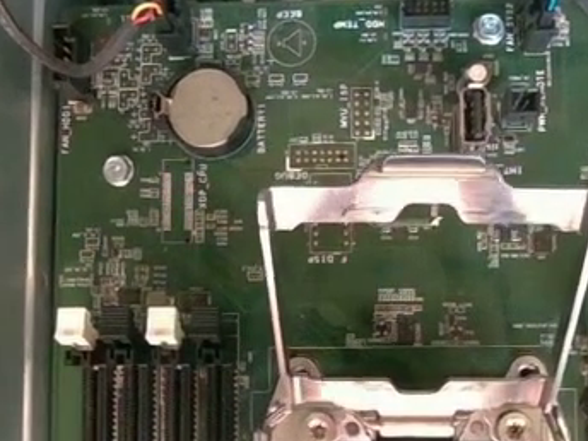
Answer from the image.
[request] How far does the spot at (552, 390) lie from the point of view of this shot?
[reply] ~15.5 centimetres
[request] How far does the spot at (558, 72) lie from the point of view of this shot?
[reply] ~17.1 centimetres
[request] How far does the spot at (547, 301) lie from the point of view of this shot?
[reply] ~16.1 centimetres
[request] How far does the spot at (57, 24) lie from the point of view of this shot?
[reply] ~17.8 centimetres
